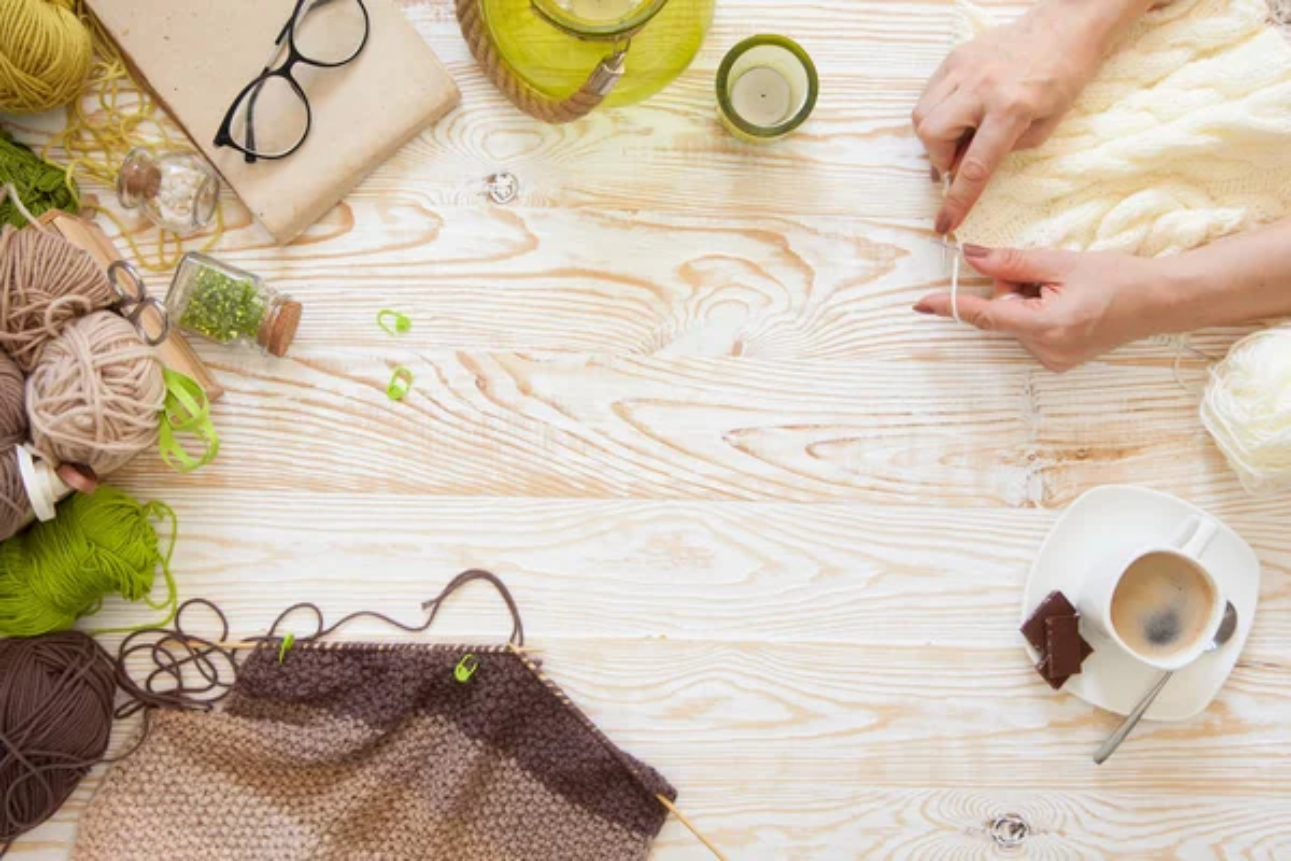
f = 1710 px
How wide must the gripper open to fit around the white coffee cup, in inches? Return JSON. Answer: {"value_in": 2.9}
Tell me the width of the white saucer in the real world. [inches] Return JSON. Answer: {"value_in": 5.8}
will need to grip the light brown yarn ball at pixel x=95, y=394, how wide is it
[inches] Return JSON. Answer: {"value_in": 3.3}
Width of the small glass bottle at pixel x=231, y=306 please. [inches] Return JSON. Answer: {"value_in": 1.7}
What is the true length of the metal spoon, not its size in pixels, in inches? Return JSON. Answer: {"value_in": 5.0}
How far would I have to move to get from the metal spoon at pixel x=1160, y=687 to the small glass bottle at pixel x=231, y=306 in a straight line, in inches? Return JSON. Answer: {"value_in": 23.4}
